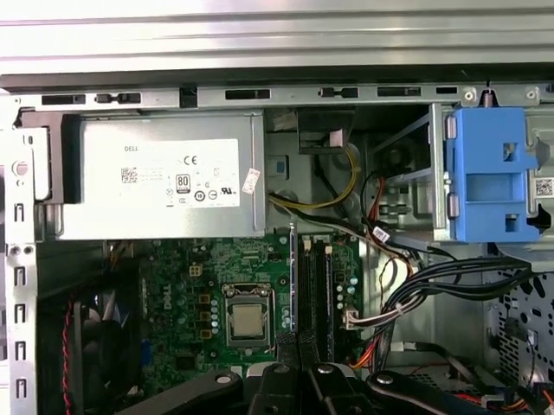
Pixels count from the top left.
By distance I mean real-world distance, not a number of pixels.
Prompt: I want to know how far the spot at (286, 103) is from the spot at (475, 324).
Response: 0.326 m

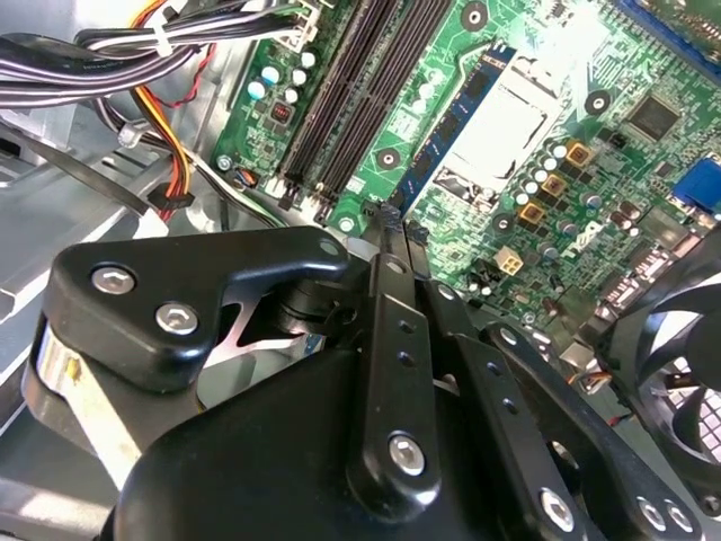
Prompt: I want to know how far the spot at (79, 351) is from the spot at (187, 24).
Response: 0.118 m

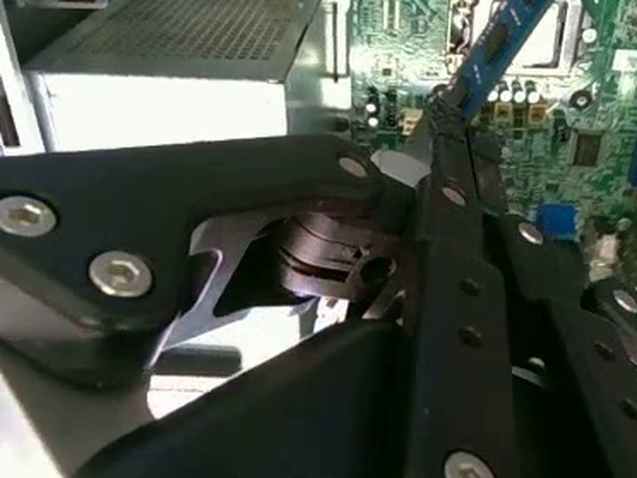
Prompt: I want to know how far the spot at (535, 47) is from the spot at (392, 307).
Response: 0.273 m

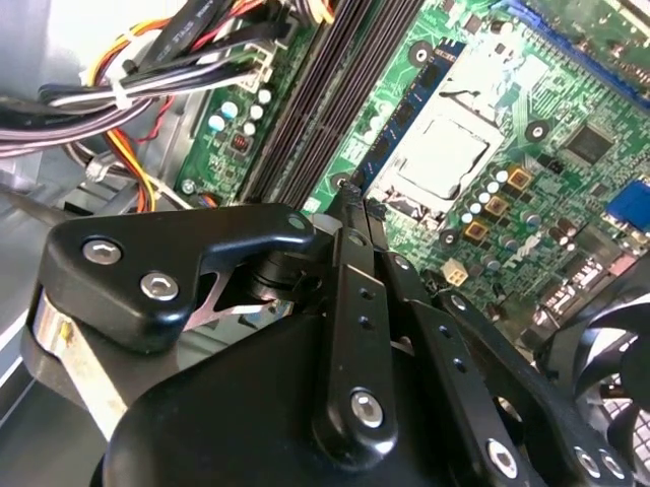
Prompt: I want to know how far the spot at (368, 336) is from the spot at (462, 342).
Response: 0.027 m

